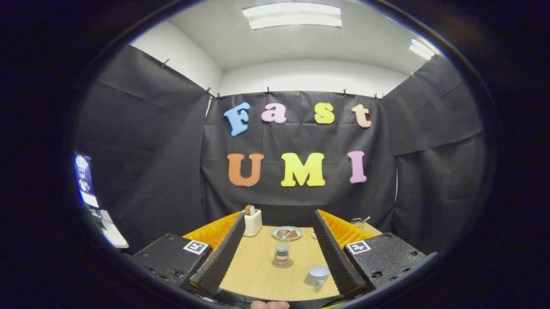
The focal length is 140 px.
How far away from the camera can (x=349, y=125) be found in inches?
44.27

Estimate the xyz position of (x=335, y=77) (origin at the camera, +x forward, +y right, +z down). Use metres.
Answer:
(1.641, 0.852, -1.439)

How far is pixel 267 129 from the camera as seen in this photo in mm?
1182

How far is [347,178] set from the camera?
3.321 ft

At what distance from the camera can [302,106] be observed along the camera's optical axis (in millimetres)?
1208

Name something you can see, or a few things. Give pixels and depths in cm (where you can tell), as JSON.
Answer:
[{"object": "white box", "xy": [253, 222], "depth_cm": 73.4}, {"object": "cup", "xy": [317, 276]}, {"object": "small clear container", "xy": [358, 222]}, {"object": "plate", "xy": [287, 232], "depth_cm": 78.4}, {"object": "bottle", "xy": [282, 252], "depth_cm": 44.3}]

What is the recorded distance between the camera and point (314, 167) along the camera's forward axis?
3.501 ft

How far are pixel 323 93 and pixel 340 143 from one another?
63.8 cm

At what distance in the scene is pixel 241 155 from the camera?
1.127m

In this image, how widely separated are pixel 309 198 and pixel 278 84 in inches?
70.10

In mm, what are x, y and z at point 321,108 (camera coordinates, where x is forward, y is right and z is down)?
(1199, 401, -552)

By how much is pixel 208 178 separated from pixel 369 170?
1358mm

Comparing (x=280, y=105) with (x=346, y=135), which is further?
(x=280, y=105)

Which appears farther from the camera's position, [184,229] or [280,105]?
[280,105]

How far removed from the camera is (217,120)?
1.237 meters

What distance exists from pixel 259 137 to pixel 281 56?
2.012m

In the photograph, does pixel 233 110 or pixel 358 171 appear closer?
pixel 358 171

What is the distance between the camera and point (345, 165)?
1041 millimetres
